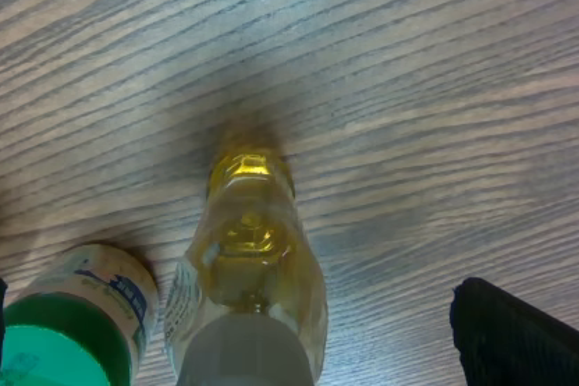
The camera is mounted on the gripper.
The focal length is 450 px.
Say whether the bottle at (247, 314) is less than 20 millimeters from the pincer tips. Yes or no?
yes
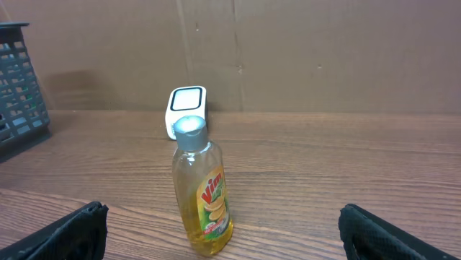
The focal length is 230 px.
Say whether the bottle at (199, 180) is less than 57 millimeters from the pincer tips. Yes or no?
no
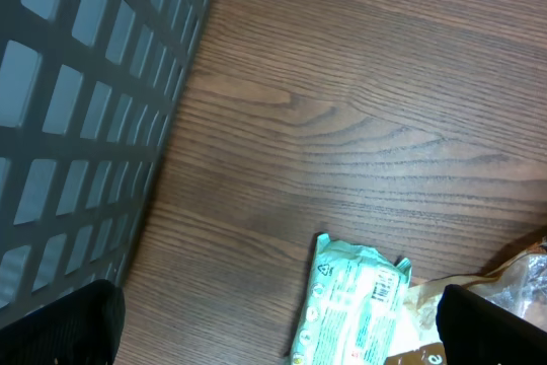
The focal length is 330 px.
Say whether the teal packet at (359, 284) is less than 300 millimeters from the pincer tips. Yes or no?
yes
